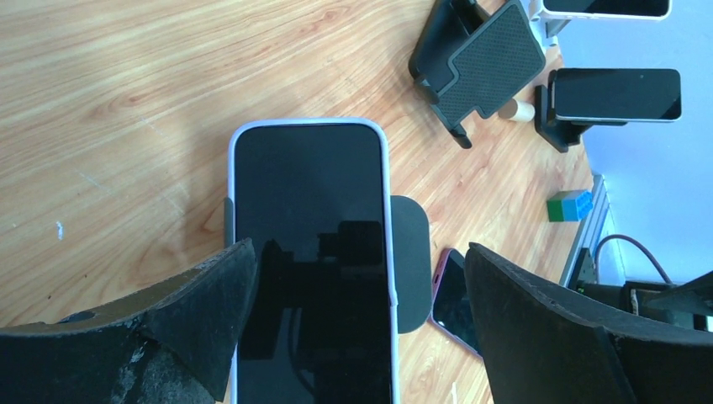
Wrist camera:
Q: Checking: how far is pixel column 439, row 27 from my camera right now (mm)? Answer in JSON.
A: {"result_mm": 332}
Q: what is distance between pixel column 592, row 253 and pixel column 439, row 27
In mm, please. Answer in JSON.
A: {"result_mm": 540}
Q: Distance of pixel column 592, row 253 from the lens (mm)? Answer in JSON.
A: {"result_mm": 659}
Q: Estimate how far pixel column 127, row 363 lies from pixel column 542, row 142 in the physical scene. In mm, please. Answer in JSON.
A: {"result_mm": 554}
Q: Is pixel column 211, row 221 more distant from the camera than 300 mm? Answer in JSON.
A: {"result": false}
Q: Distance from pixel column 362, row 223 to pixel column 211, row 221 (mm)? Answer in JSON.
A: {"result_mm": 81}
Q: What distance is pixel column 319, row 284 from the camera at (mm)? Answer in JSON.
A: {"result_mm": 162}
